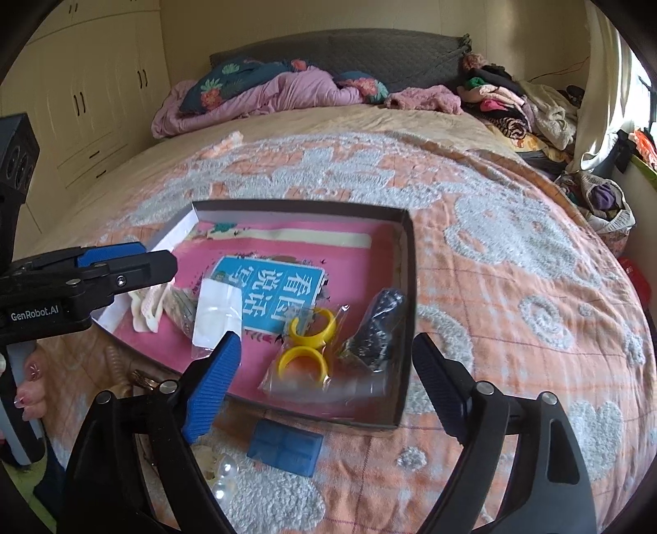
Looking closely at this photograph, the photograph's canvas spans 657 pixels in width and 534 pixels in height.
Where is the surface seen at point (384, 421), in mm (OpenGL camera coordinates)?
(34, -89, -127)

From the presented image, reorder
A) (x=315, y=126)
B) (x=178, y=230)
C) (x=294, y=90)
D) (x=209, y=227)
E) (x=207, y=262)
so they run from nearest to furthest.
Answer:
(x=207, y=262) → (x=178, y=230) → (x=209, y=227) → (x=315, y=126) → (x=294, y=90)

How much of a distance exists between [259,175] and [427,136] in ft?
1.753

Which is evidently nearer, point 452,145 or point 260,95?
point 452,145

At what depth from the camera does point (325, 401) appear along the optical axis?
15.3 cm

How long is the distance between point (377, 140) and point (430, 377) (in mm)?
642

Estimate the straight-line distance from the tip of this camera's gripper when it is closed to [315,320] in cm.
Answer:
7.0

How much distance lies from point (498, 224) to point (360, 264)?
226 mm

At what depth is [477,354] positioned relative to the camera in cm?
16.6

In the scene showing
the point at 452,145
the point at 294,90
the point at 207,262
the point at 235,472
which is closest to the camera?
the point at 235,472

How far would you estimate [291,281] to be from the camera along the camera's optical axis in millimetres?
243

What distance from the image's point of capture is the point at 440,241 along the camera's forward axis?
0.911 feet

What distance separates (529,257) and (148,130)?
2.942 m

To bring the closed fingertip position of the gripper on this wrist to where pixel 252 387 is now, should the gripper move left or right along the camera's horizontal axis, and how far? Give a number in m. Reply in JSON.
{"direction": "left", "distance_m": 0.057}

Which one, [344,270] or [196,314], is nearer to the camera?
[196,314]

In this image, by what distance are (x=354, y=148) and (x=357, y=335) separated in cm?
50.7

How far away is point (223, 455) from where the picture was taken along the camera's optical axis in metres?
0.124

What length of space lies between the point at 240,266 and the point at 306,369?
0.141 meters

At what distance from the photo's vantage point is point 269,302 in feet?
0.741

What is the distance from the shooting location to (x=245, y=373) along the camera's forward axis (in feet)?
0.586

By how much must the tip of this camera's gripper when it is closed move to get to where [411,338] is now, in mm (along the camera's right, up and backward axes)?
(53, -7, -22)

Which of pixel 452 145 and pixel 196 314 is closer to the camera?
pixel 196 314

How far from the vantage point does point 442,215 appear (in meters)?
0.317

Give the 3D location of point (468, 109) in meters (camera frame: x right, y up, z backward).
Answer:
(0.907, 1.024, -1.181)

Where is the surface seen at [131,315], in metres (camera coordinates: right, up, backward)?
(-0.225, -0.052, -0.223)

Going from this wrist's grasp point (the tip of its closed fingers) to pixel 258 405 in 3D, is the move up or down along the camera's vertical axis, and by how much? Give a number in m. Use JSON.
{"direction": "down", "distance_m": 0.043}

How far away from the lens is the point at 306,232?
11.82 inches
